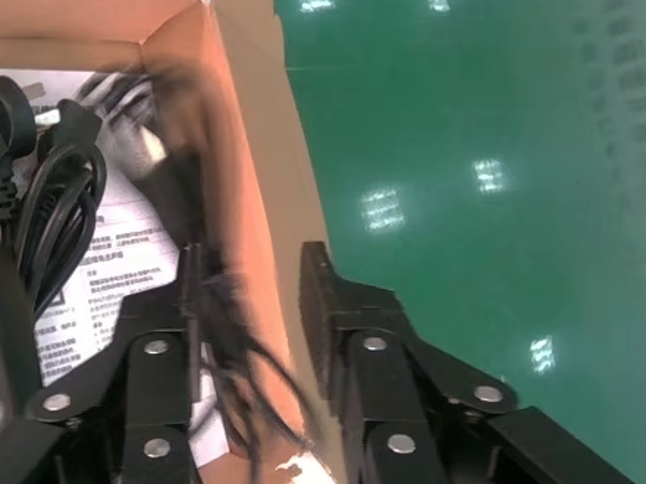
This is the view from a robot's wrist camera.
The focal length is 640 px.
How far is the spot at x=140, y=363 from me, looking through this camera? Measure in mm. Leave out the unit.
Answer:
103
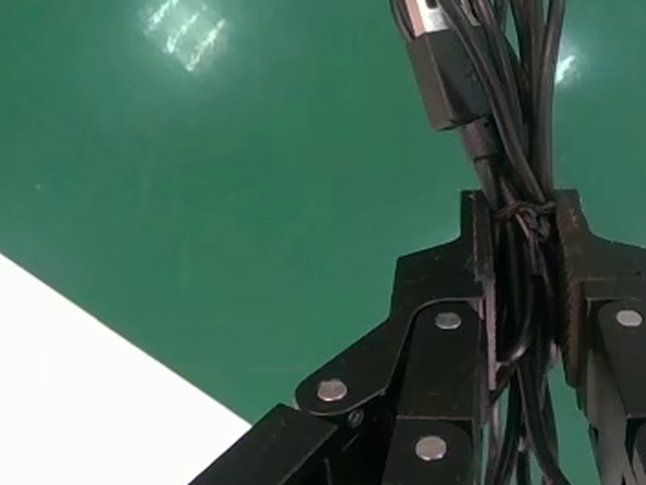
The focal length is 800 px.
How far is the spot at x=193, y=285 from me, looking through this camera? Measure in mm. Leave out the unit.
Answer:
504
